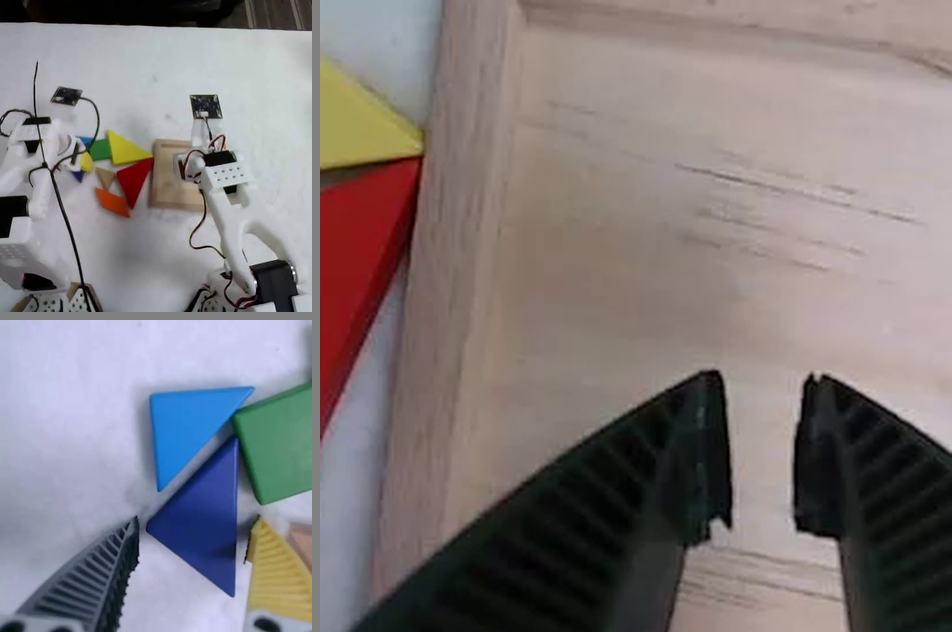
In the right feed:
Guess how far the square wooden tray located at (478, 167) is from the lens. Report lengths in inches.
6.2 inches
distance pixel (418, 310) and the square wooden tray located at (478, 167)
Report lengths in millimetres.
23 millimetres
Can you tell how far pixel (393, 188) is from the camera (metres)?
0.159 metres
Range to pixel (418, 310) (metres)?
0.162 metres
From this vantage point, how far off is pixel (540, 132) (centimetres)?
15.6 centimetres
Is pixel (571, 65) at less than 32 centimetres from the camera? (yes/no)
yes
